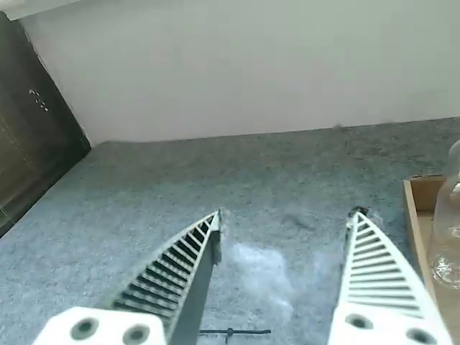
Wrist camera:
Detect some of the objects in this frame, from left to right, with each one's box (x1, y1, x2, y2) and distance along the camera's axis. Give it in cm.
thin black stick: [200, 328, 271, 344], 27.2 cm
brown cardboard box: [403, 175, 460, 345], 30.5 cm
clear plastic bottle: [428, 141, 460, 289], 24.3 cm

